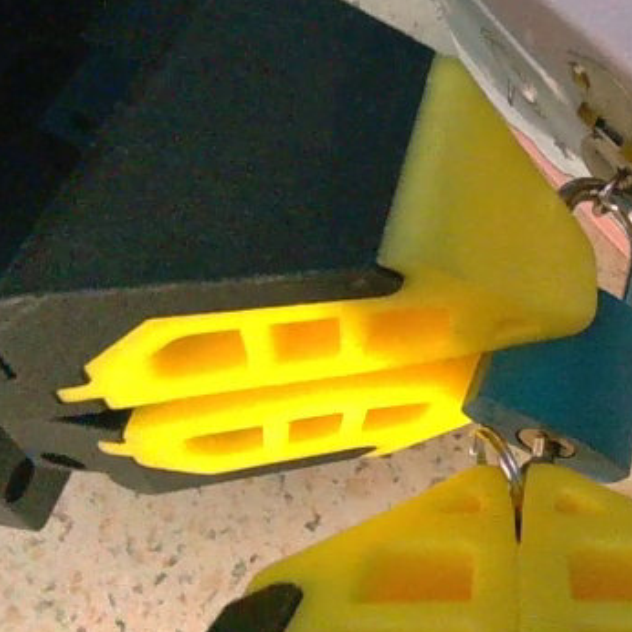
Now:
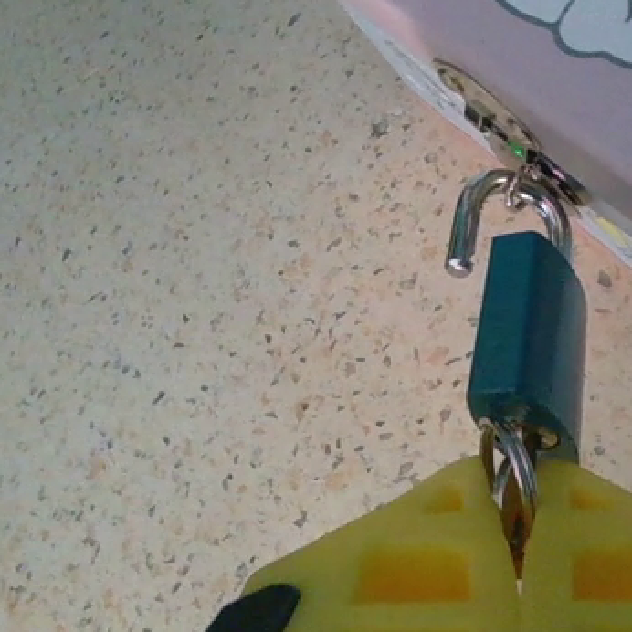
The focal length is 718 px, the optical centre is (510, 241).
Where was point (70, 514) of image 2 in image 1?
hidden
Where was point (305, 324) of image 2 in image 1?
hidden
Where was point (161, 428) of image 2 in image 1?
hidden
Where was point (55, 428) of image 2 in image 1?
hidden
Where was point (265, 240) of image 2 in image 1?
hidden
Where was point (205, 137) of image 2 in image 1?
hidden
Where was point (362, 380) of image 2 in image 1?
hidden
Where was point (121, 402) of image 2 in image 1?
hidden
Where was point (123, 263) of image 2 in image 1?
hidden
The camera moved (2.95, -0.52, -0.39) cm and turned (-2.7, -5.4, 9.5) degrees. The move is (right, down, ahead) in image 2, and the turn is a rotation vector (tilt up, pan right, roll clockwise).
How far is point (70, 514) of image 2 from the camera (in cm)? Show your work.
Match in image 1: hidden, so can't triangulate
Depth: about 18.4 cm
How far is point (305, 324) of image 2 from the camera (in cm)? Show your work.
Match in image 1: hidden, so can't triangulate
Depth: about 18.1 cm
